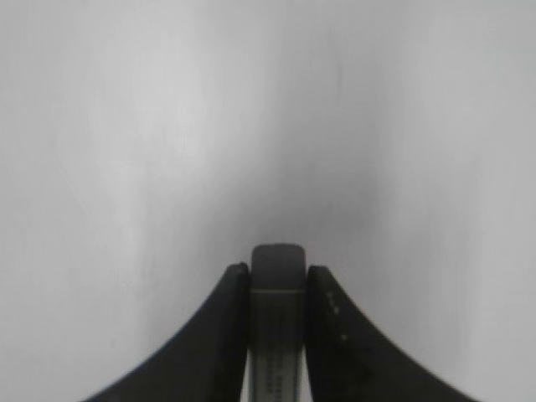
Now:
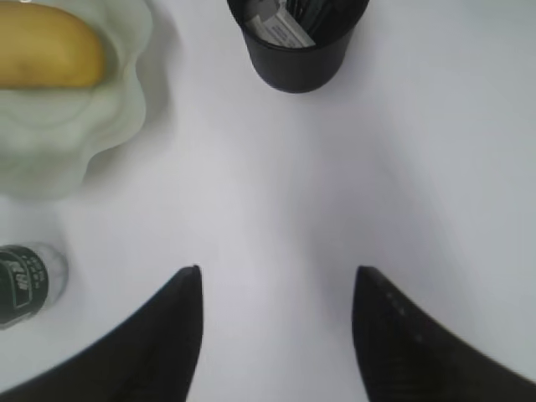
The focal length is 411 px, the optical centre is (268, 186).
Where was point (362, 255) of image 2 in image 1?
[235, 223]
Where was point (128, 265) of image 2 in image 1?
out of view
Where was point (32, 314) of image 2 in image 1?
out of view
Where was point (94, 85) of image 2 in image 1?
out of view
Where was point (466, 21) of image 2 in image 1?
out of view
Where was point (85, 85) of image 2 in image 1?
out of view
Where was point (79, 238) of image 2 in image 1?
out of view
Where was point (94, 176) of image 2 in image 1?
out of view
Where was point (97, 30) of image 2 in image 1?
out of view
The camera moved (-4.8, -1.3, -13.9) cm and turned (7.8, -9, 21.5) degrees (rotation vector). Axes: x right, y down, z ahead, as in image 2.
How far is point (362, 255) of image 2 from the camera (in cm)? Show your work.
Match in image 1: (235, 223)
Lens distortion: small
Without the rotation = (235, 223) rotated by (-7.8, 9, -21.5) degrees = (325, 277)
Parallax in x = 325 − 362 = -37 px
Pixels from centre = 325 − 268 = 57 px
Depth = (focal length × move right − pixels from centre × move ahead) ÷ parallax = (411 × (-4.8) − 57 × (-13.9)) ÷ (-37) = (-1972.8 − (-792.3)) ÷ (-37) = -1180.5 ÷ (-37) = 31.9 cm
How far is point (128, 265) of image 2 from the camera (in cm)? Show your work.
Match in image 1: out of view, so can't triangulate
Depth by eye ≈ 33.9 cm
